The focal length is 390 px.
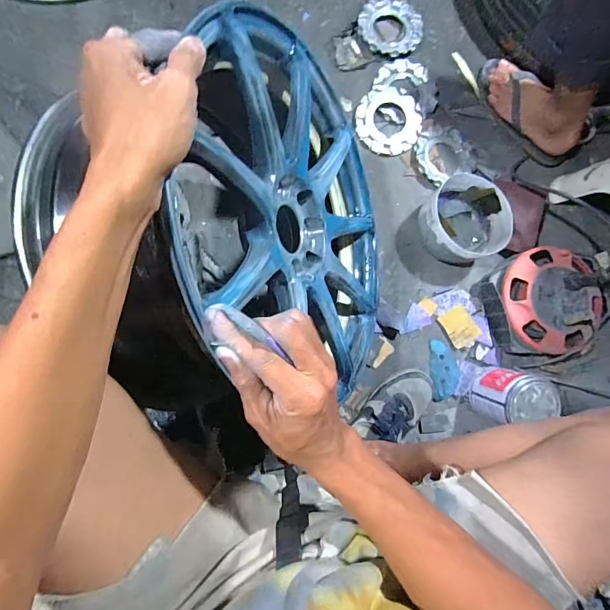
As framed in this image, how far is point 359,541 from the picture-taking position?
37.2cm

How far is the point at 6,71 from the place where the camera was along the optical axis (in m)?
0.700

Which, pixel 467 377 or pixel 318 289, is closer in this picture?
pixel 318 289

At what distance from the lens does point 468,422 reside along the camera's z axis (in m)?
0.758

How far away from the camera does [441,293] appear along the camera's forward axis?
0.777m

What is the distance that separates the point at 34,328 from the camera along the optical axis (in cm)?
20.9

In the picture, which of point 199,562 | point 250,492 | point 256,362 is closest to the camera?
point 256,362

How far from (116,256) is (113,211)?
29mm

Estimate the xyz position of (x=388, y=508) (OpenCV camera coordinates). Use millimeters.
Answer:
(69, 167, 320)

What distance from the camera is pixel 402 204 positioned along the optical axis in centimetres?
78.7

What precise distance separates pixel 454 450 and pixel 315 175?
41.0 centimetres

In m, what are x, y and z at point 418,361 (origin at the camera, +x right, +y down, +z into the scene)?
(0.220, 0.110, 0.756)

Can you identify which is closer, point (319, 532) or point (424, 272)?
point (319, 532)

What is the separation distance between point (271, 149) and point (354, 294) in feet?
0.754

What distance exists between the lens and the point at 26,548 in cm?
21.8

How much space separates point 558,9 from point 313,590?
85.1 centimetres

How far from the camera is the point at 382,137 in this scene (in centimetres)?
79.0

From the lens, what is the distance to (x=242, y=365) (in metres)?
0.280

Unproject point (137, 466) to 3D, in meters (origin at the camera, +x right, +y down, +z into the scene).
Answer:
(-0.145, 0.140, 0.338)

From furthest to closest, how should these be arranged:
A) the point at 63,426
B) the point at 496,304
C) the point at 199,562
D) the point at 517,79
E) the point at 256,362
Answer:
the point at 517,79, the point at 496,304, the point at 199,562, the point at 256,362, the point at 63,426

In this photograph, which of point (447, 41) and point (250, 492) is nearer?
point (250, 492)

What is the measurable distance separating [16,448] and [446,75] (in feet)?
3.214

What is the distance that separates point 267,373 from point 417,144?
68.0 centimetres
